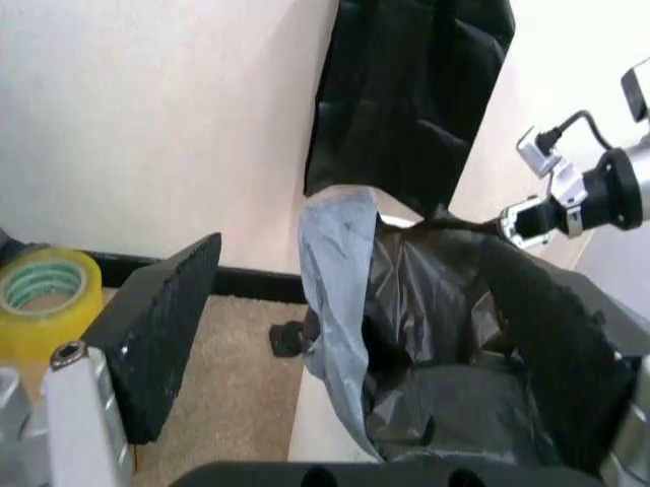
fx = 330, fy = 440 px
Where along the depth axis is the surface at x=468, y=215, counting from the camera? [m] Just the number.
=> 0.693
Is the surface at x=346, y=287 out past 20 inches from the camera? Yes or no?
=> no
